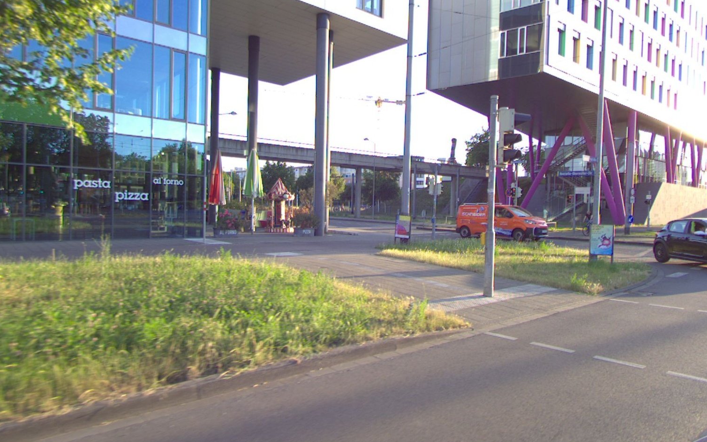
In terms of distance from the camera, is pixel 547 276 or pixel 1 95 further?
pixel 547 276

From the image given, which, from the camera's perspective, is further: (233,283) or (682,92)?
(682,92)

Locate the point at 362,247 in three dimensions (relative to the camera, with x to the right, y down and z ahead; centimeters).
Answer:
(27, 89, 1615)

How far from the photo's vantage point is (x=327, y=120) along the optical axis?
987 inches

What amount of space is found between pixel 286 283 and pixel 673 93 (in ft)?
212

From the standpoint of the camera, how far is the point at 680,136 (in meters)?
60.9

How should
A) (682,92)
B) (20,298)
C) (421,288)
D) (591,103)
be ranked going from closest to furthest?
(20,298) < (421,288) < (591,103) < (682,92)

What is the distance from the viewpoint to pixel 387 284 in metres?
8.35

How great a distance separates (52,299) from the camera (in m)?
5.88

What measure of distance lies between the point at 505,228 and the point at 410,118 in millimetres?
9558

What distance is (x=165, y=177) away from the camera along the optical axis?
1763 centimetres

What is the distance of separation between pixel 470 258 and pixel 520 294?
4021mm

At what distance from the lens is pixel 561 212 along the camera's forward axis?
187 feet

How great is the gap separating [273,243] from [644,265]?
36.7 feet

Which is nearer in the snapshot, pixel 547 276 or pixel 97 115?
pixel 547 276

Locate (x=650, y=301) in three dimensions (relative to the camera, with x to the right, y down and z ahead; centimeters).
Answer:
(515, 135, 843)

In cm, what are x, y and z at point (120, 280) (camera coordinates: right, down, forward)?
(-371, 92, 722)

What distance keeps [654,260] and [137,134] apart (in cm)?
1814

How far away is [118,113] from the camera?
645 inches

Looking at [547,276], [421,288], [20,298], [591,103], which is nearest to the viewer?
[20,298]

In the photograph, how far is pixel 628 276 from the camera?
1100cm

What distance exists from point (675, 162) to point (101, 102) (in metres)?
64.2

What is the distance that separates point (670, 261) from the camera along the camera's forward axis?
50.2 ft
